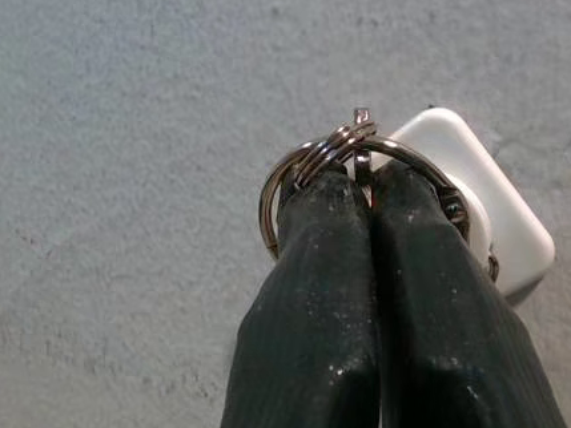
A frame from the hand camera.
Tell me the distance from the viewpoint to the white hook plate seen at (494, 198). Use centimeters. About 10cm from the camera.
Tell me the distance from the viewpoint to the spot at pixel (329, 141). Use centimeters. About 11cm from the camera.
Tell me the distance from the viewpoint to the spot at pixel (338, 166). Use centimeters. About 11cm from the camera.
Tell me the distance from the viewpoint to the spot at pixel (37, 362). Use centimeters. About 20cm from the camera.
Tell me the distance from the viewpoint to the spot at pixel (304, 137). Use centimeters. About 12cm from the camera.
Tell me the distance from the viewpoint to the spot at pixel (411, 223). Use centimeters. About 9cm from the camera.
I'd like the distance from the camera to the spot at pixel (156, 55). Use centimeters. It's roughly 14cm from the lens.
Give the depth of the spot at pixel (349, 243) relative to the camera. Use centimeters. 8cm.
